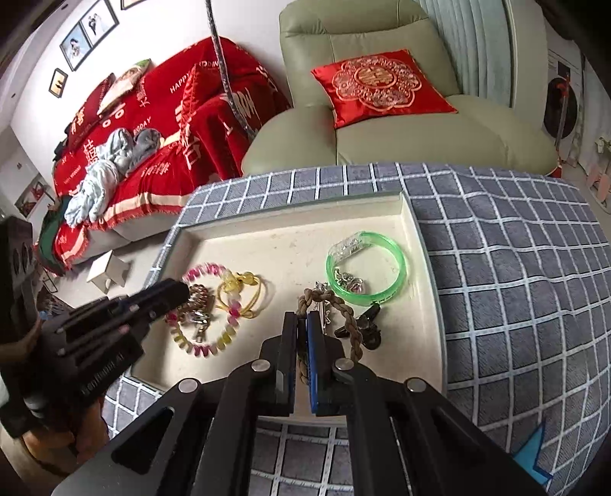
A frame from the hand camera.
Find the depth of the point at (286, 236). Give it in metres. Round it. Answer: 0.27 m
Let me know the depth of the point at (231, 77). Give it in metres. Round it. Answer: 0.88 m
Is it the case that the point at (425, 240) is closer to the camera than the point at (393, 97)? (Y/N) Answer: Y
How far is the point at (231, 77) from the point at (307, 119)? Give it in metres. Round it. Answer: 0.65 m
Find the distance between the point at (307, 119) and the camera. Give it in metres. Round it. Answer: 0.63 m
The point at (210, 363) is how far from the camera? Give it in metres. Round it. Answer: 0.20 m
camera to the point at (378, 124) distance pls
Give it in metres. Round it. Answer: 0.56 m
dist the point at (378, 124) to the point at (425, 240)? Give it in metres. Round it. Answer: 0.51 m
